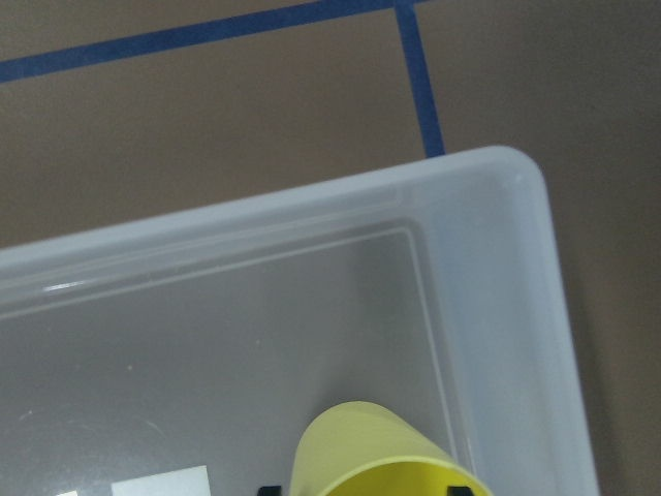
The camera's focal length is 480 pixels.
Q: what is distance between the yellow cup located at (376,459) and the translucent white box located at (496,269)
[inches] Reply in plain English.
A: It's about 3.0 inches.
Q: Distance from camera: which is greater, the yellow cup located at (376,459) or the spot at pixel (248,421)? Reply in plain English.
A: The spot at pixel (248,421) is the farther one.
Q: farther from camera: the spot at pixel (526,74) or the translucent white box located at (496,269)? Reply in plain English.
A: I think the spot at pixel (526,74).
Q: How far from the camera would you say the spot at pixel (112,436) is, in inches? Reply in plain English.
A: Approximately 9.0 inches.
